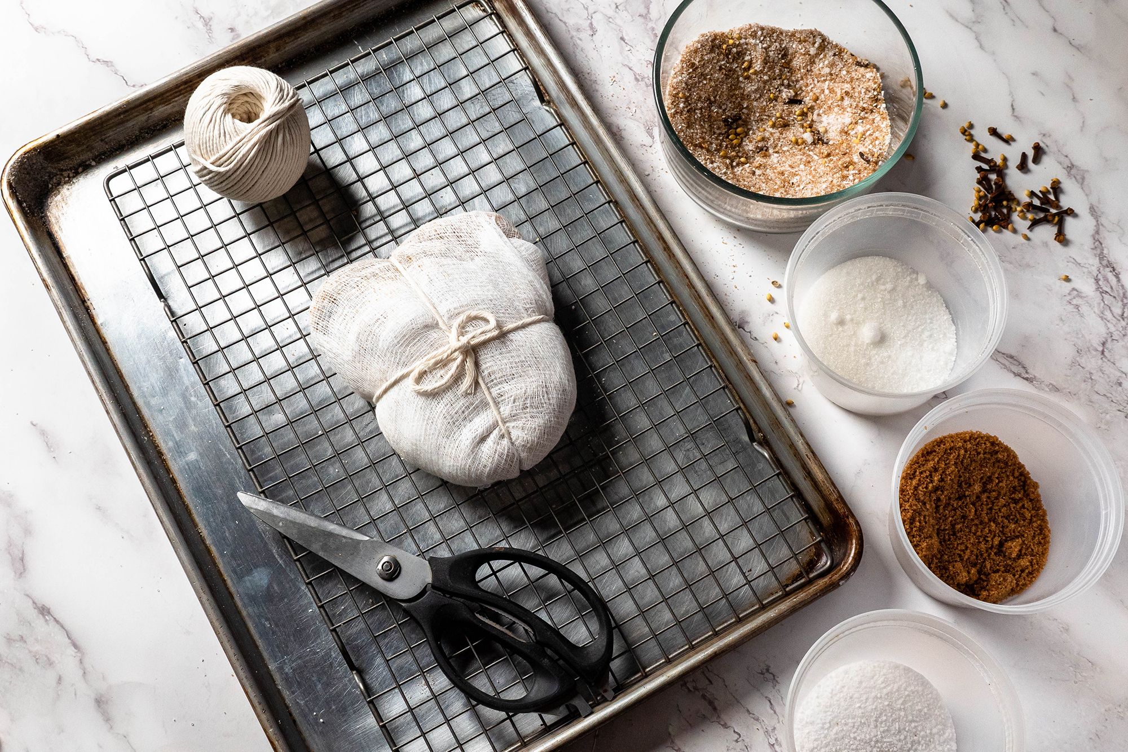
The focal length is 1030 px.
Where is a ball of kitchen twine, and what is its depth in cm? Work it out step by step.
Pixel: (246, 133)
Opposite edges: (224, 68), (268, 200)
Size in pixels = √((268 - 224)² + (200 - 68)²) = 139 px
Physical size ≈ 6.9 cm
Distance = focal length × physical size / size in pixels = 1030 × 6.9 / 139 = 51.1 cm
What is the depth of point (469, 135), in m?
0.56
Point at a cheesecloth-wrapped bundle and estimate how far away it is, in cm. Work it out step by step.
Pixel: (453, 349)
Opposite edges: (390, 256), (534, 462)
Size in pixels = √((534 - 390)² + (462 - 256)²) = 251 px
Physical size ≈ 12.1 cm
Distance = focal length × physical size / size in pixels = 1030 × 12.1 / 251 = 49.7 cm
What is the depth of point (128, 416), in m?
0.53
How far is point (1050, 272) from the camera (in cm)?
56.1
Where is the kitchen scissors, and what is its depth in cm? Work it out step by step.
Pixel: (465, 608)
Opposite edges: (241, 493), (607, 690)
Size in pixels = √((607 - 241)² + (690 - 493)²) = 416 px
Physical size ≈ 19.7 cm
Distance = focal length × physical size / size in pixels = 1030 × 19.7 / 416 = 48.8 cm
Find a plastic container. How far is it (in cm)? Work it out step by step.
Pixel: (1058, 487)
Opposite edges: (952, 399), (1098, 577)
Size in pixels = √((1098 - 952)² + (577 - 399)²) = 230 px
Physical size ≈ 11.9 cm
Distance = focal length × physical size / size in pixels = 1030 × 11.9 / 230 = 53.3 cm
